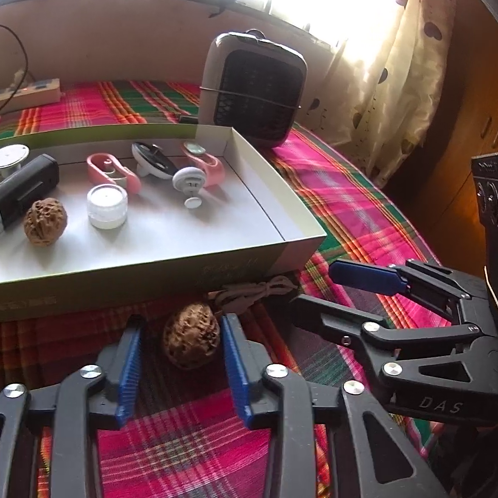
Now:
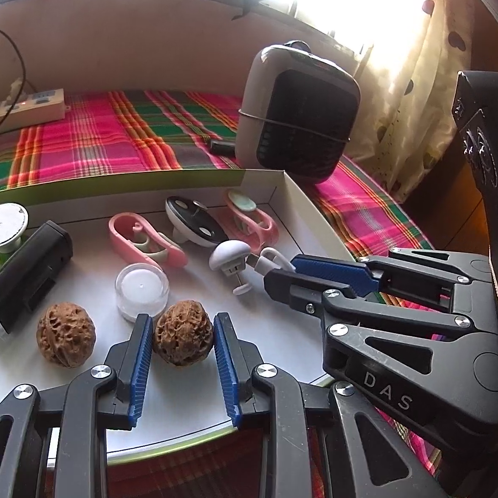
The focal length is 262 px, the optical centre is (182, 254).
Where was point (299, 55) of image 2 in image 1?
[246, 38]
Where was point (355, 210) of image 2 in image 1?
[311, 170]
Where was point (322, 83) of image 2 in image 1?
[267, 59]
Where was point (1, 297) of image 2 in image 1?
[2, 195]
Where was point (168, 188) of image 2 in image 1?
[136, 138]
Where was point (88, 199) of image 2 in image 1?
[74, 145]
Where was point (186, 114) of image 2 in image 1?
[164, 98]
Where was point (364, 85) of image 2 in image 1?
[339, 75]
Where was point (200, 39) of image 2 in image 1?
[180, 35]
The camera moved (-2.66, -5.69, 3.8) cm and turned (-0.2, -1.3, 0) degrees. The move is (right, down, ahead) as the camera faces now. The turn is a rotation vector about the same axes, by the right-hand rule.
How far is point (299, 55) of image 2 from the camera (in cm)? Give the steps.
Match in image 1: (246, 38)
Lens distortion: too large to triangulate
Estimated depth ≈ 15.4 cm
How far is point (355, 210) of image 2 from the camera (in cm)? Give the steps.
Match in image 1: (311, 170)
Lens distortion: too large to triangulate
Estimated depth ≈ 24.5 cm
